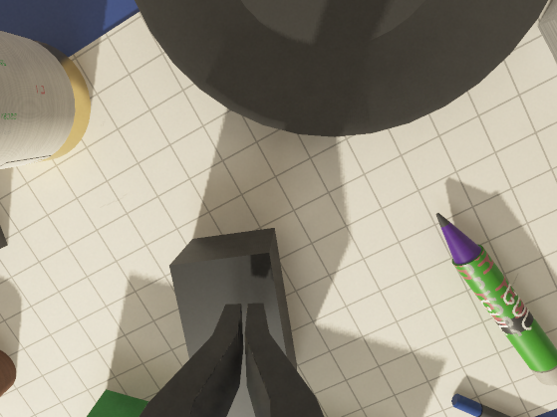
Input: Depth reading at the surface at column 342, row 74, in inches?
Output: 7 in
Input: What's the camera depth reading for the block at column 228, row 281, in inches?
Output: 7 in
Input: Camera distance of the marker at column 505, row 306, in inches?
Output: 8 in
